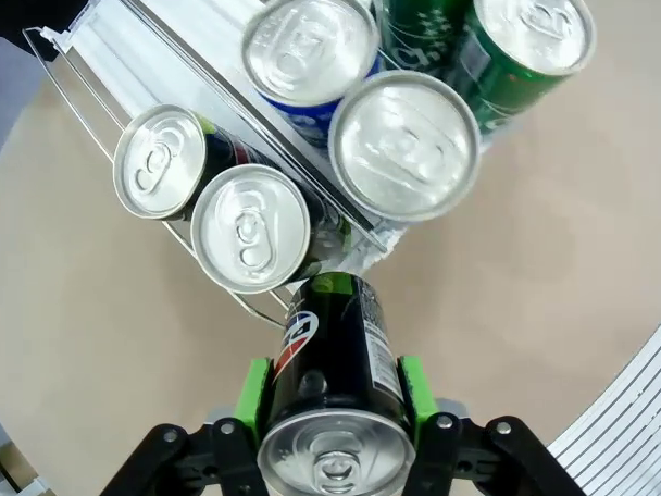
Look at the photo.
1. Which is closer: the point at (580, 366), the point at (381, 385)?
The closer one is the point at (381, 385).
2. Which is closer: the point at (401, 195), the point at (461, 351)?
The closer one is the point at (401, 195).
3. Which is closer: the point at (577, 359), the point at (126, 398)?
The closer one is the point at (577, 359).
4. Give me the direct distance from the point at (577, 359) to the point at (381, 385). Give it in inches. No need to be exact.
About 9 inches apart.
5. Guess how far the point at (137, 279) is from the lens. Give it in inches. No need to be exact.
It's roughly 12 inches from the lens.
